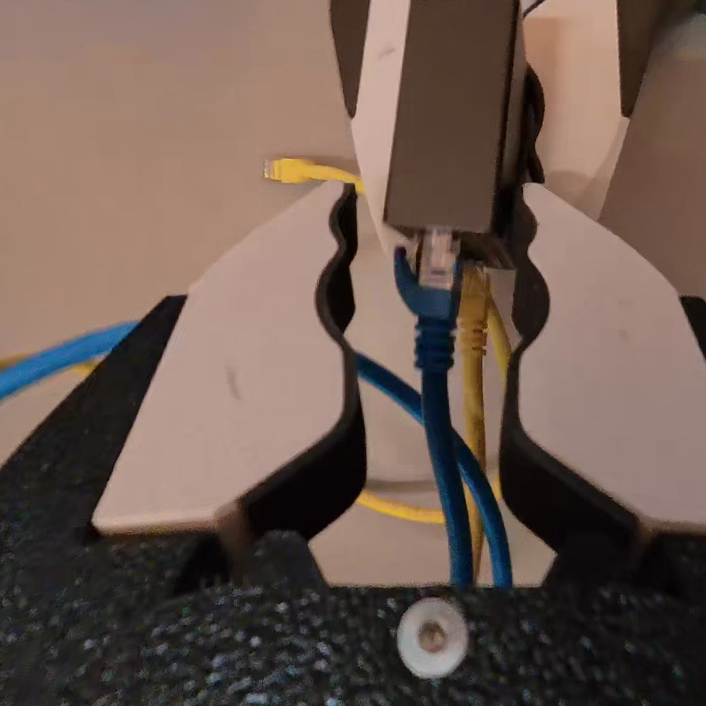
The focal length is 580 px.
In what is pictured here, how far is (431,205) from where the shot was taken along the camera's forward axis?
114mm

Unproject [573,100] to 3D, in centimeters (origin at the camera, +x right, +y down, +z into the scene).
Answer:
(6.1, -6.9, 14.2)

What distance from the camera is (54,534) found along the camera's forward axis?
7.0 cm

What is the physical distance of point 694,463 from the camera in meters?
0.066

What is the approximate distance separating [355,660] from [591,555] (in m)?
0.025

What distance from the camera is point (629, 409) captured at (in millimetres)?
73

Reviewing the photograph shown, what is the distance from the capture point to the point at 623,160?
0.251 m

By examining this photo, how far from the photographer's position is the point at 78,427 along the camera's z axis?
0.264 ft

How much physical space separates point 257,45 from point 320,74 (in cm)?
3.7

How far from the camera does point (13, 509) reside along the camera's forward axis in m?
0.073

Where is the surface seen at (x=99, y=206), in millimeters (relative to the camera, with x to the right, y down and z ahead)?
(-130, -82, 321)

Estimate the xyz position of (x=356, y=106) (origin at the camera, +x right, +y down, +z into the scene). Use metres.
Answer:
(0.002, -0.074, 0.163)

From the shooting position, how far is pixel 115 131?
31.2 cm

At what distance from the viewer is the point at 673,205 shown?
0.249 meters
